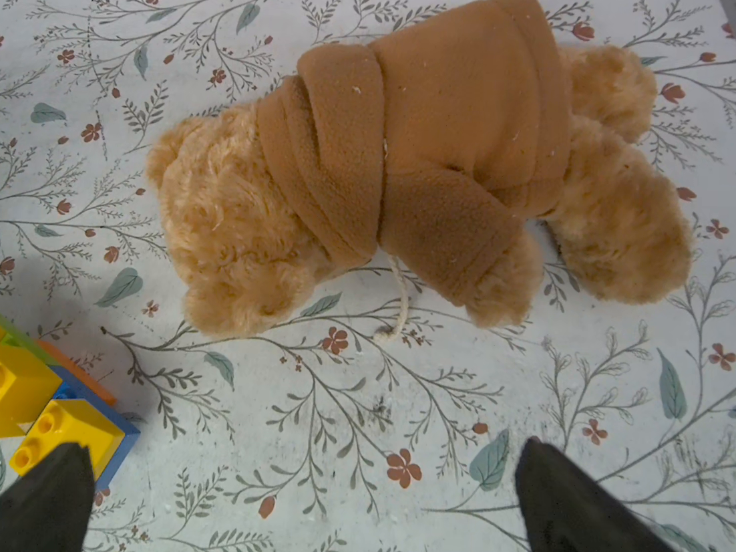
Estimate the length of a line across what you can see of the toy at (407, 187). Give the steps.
Actual size ≈ 29.2 cm
Edges: (168, 243), (645, 132)
Size in pixels = sqrt((645 - 168)^2 + (243 - 132)^2) = 490 px
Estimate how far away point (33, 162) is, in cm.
35.4
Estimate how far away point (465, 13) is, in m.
0.231
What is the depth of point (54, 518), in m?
0.084
